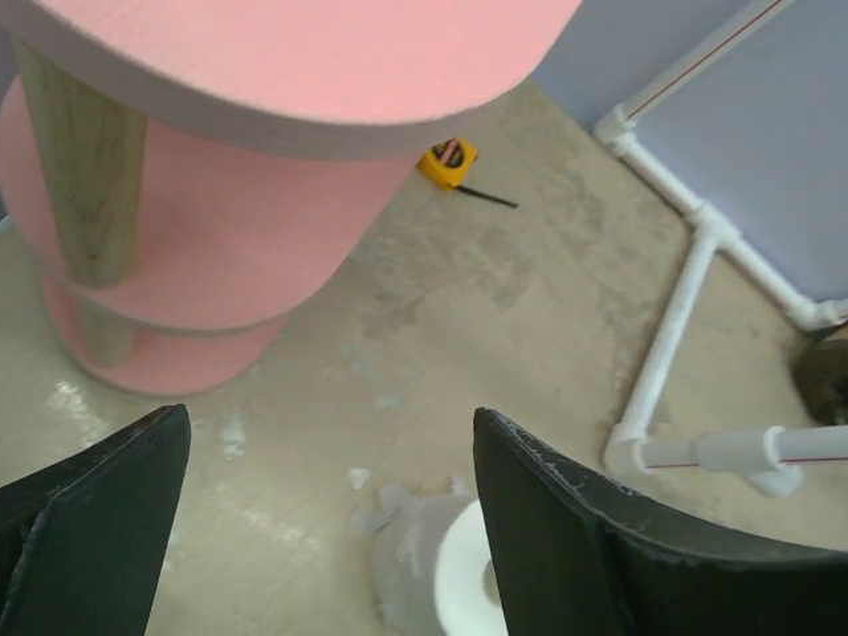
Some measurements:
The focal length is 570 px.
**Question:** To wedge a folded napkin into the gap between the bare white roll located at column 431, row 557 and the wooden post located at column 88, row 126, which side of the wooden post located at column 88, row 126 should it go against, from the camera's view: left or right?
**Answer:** right

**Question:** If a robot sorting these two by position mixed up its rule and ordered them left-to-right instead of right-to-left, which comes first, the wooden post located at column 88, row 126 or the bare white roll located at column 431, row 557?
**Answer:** the wooden post

